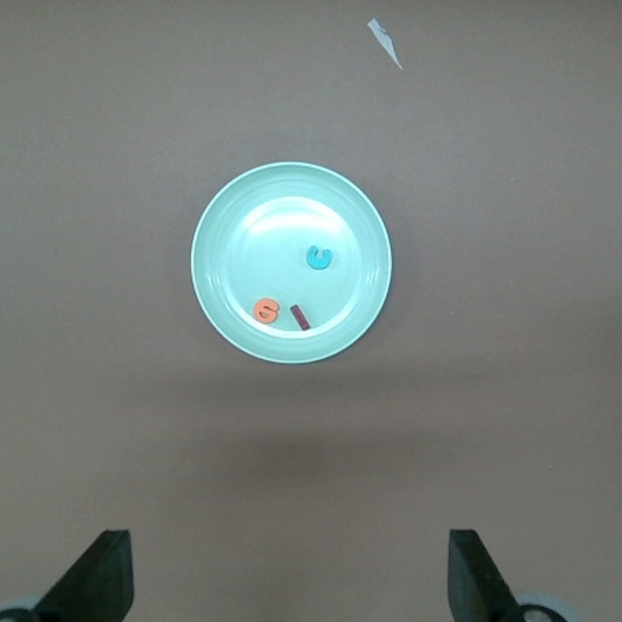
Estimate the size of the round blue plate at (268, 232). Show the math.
True size ≈ 19.6 cm
Edges: (291, 162), (291, 362)
Size in pixels = 362 − 162 = 200 px
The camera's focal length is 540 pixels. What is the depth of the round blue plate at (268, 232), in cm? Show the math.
Depth = focal length × true size / size in pixels = 540 × 19.6 / 200 = 52.9 cm
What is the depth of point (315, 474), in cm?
58.5
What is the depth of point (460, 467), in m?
0.585
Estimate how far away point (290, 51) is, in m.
0.523
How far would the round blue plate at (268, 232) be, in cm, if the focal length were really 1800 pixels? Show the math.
Depth = focal length × true size / size in pixels = 1800 × 19.6 / 200 = 176.4 cm
